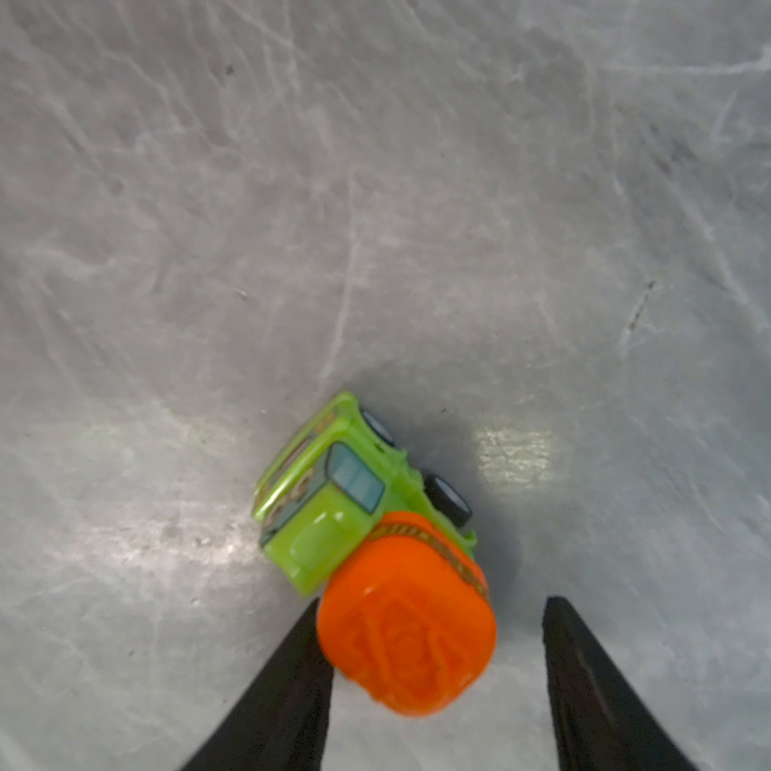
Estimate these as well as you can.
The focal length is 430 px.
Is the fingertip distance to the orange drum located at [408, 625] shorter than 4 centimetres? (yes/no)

Yes

